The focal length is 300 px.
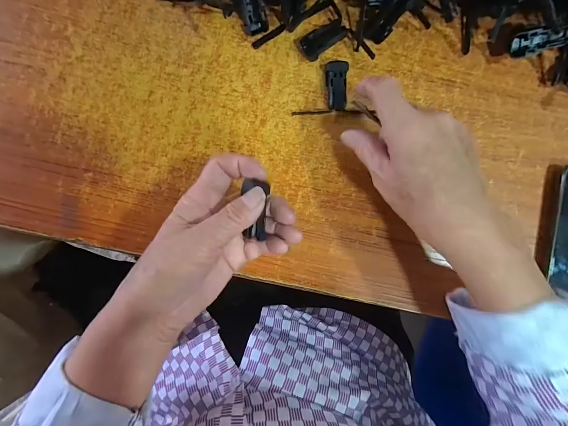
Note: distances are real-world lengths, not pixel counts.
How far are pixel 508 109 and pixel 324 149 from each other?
18.5cm

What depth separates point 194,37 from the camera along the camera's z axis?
0.946ft

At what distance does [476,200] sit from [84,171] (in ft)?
1.084

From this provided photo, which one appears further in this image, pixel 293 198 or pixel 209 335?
pixel 209 335

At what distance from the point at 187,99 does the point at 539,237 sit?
366 millimetres

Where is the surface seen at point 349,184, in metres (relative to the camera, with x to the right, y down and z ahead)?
(0.064, -0.028, 0.288)

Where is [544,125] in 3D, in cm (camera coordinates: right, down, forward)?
(25.5, -8.5, 28.9)

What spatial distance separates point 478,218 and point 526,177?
0.504 feet

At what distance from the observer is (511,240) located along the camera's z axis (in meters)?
0.189

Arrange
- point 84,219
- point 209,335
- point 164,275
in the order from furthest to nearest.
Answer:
point 209,335, point 84,219, point 164,275

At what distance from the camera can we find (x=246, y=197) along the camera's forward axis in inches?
8.25

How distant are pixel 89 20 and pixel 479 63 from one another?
381 millimetres

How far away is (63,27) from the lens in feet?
0.933

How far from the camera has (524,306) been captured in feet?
0.608

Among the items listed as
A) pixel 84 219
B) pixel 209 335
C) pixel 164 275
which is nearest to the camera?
pixel 164 275

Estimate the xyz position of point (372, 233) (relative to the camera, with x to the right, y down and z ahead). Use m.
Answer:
(0.086, 0.020, 0.287)

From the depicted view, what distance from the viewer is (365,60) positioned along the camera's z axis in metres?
0.290

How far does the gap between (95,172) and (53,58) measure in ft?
0.386

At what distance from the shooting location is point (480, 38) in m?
0.293

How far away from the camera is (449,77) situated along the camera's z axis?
29.0 cm

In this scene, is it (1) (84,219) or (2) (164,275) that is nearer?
(2) (164,275)

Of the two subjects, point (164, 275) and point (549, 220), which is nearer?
point (164, 275)

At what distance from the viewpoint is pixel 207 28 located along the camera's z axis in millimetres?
288
